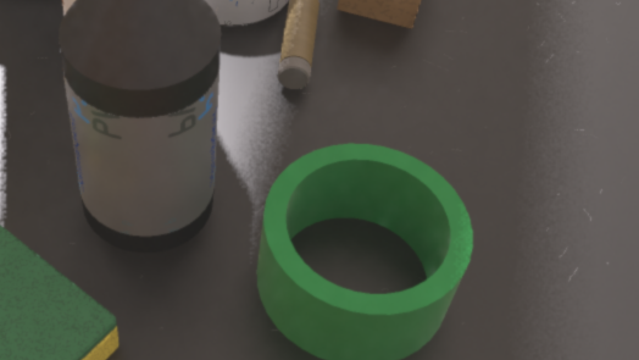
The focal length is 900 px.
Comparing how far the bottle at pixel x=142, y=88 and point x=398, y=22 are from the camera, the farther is point x=398, y=22.
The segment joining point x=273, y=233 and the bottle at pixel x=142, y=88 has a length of 94 millimeters.
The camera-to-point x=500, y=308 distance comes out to 457 millimeters.
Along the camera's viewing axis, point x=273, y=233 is 410 millimeters out.
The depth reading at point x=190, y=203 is 435 millimeters.
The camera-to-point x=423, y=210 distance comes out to 449 millimeters.
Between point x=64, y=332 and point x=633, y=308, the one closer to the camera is point x=64, y=332.
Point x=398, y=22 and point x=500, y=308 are 206 millimeters apart.
